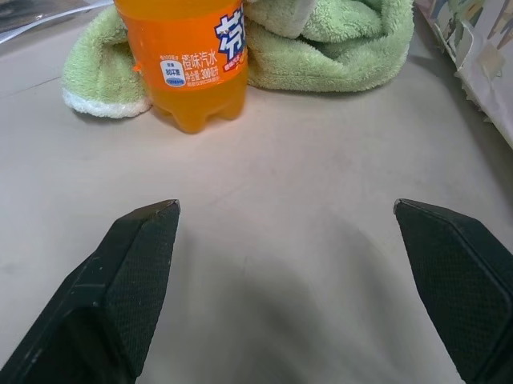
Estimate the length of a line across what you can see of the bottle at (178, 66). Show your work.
Physical size ≈ 5.5 cm
Opposite edges: (135, 66), (246, 66)
Apparent size = 246 - 135 = 111 px
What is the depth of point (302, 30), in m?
0.168
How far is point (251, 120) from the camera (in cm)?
17.5
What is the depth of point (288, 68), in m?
0.180
